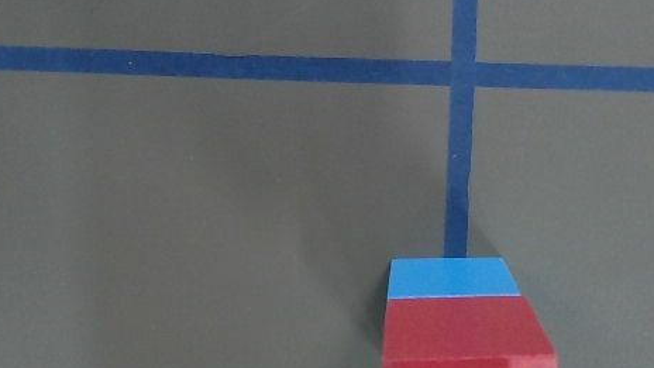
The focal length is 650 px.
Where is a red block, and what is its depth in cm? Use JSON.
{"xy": [457, 334], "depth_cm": 19.8}
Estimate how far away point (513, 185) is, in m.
0.275
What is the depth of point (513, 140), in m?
0.272
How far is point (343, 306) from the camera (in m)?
0.284
